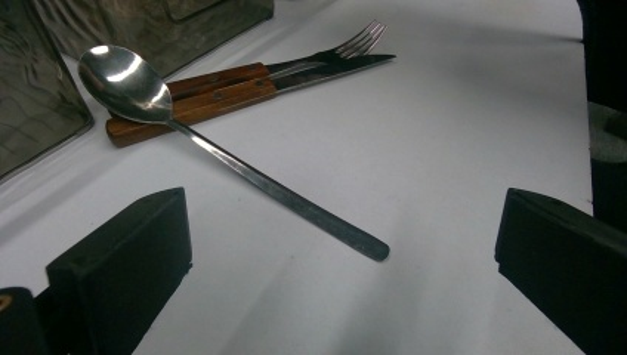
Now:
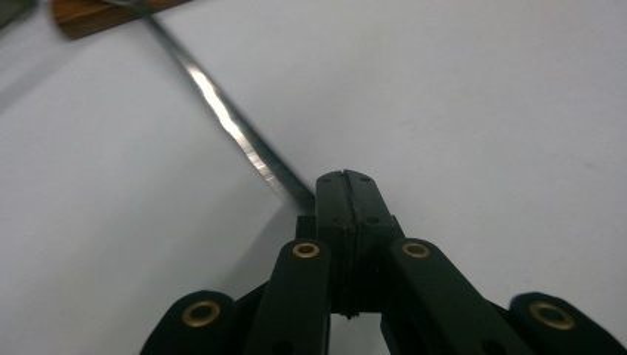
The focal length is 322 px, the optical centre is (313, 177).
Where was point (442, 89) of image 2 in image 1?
[414, 171]
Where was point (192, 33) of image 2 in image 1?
[219, 139]
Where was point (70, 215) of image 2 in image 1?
hidden
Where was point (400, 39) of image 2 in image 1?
[376, 139]
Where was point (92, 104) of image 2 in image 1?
[138, 194]
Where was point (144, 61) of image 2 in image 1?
[181, 160]
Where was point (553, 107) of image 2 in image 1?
[496, 180]
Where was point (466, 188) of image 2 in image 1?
[448, 242]
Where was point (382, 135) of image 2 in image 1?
[376, 206]
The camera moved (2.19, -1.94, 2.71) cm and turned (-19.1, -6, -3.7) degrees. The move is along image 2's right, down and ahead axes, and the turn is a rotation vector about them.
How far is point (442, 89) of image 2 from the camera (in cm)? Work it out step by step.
In image 1: (414, 171)
Lens distortion: small
Corrected for the turn = (414, 171) rotated by (19.1, 6, 3.7) degrees = (464, 65)
Parallax in y = 65 - 89 = -24 px
Pixels from centre = 65 - 177 = -112 px
Depth = (focal length * move down - pixels from centre * move ahead) / parallax = (322 * (-1.94) - (-112) * 2.71) / (-24) = (-624.68 - (-303.52)) / (-24) = -321.16 / (-24) = 13.4 cm
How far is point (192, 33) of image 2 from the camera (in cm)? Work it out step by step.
In image 1: (219, 139)
Lens distortion: small
Corrected for the turn = (219, 139) rotated by (19.1, 6, 3.7) degrees = (254, 18)
Parallax in x = 254 - 192 = 62 px
Pixels from centre = 254 - 313 = -59 px
Depth = (focal length * move right - pixels from centre * move ahead) / parallax = (322 * 2.19 - (-59) * 2.71) / 62 = (705.18 - (-159.89)) / 62 = 865.07 / 62 = 14.0 cm
